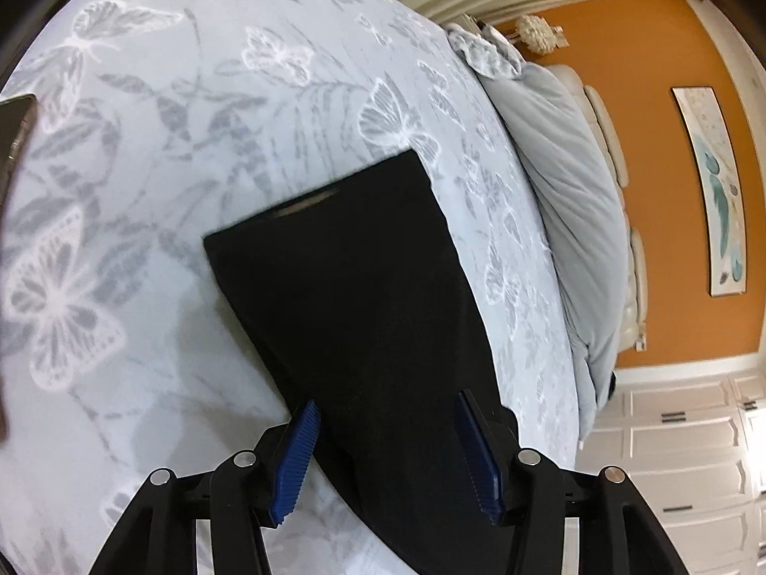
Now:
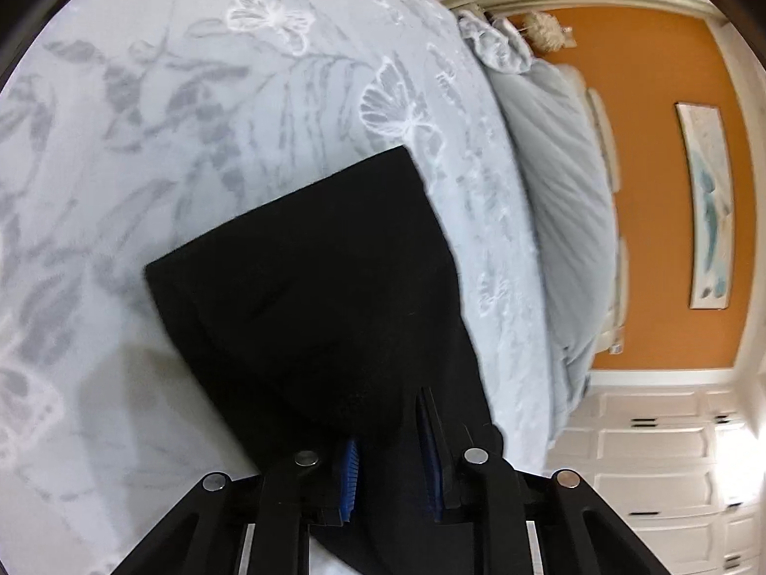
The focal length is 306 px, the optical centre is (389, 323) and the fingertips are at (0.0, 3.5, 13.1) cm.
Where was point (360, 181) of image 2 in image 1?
[372, 180]
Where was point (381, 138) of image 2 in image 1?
[378, 148]
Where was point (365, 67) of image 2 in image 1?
[361, 90]
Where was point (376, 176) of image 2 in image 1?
[386, 176]
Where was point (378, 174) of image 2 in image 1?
[388, 174]
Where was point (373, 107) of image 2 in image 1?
[370, 122]
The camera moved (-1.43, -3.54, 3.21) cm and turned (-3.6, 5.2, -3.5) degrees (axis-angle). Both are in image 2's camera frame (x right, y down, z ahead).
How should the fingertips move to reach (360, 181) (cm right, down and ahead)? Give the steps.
In image 1: (372, 180)
Lens distortion: too large to triangulate
Depth by eye ≈ 16.7 cm
Right of the camera ≈ -1.7 cm
Down from the camera ≈ -8.4 cm
Offset = (right, down, depth) - fingertips = (-1.7, -8.4, 16.7) - (0.0, 3.5, 13.1) = (-1.7, -11.9, 3.6) cm
Would the fingertips close on that exact spot? no
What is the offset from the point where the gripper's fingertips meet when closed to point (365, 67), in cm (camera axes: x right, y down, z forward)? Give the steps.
In image 1: (361, 90)
Lens distortion: too large to triangulate
Depth by eye ≈ 18.3 cm
Right of the camera ≈ -1.9 cm
Down from the camera ≈ -20.8 cm
Offset = (right, down, depth) - fingertips = (-1.9, -20.8, 18.3) - (0.0, 3.5, 13.1) = (-1.9, -24.3, 5.2) cm
Would the fingertips close on that exact spot? no
